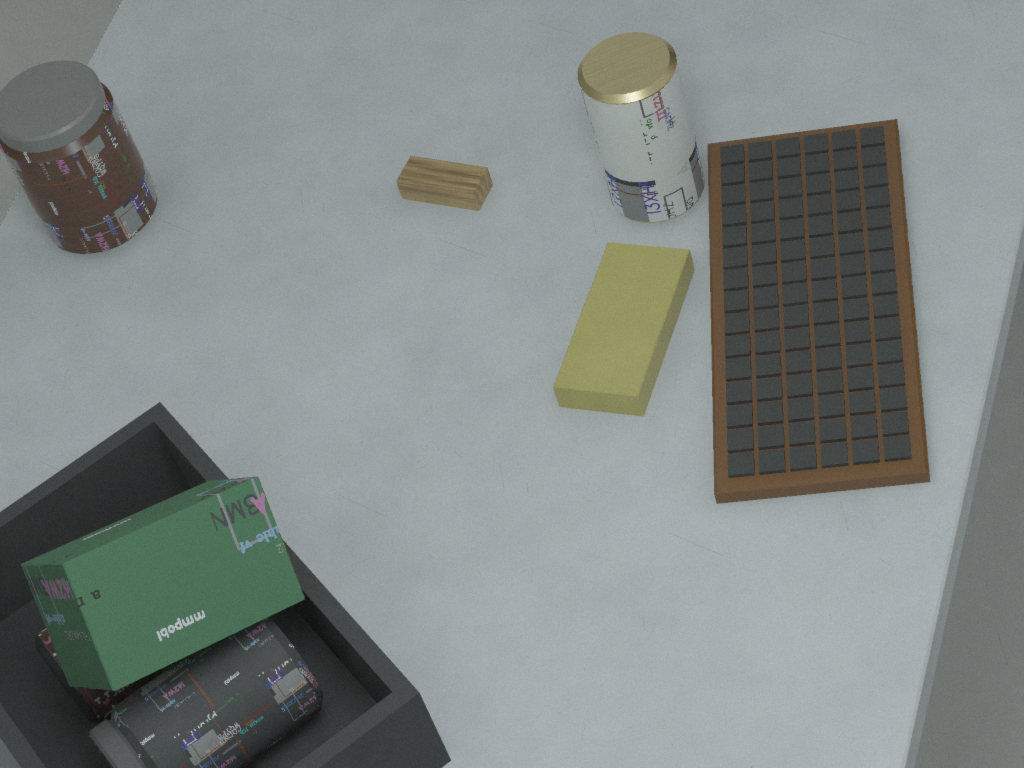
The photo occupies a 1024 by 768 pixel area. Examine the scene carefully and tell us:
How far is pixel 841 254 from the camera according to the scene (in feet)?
5.149

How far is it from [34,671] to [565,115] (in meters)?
0.547

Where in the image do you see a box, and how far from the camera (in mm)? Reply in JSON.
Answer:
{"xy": [163, 583], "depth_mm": 1356}

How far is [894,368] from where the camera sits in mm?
1498

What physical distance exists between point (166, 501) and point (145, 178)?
38.8 centimetres

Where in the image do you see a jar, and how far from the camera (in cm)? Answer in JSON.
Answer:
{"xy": [75, 157], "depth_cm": 167.3}

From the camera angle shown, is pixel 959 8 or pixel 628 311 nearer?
pixel 628 311

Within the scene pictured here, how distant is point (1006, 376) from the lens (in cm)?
226.5

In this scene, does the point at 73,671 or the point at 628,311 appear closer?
the point at 73,671

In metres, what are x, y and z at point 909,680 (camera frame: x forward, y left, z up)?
(1.376, -0.226, -0.169)

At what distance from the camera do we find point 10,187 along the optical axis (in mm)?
2747

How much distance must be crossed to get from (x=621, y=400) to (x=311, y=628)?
242 millimetres

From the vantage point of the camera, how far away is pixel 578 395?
5.063 feet

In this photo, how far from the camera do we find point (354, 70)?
1813mm

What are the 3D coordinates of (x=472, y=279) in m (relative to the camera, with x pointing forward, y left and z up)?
(1.650, 0.027, 0.071)

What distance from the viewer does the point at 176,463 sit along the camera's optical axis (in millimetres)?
1562

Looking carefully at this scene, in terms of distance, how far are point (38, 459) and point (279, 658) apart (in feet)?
1.051

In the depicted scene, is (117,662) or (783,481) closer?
(117,662)

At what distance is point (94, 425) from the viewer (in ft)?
5.387
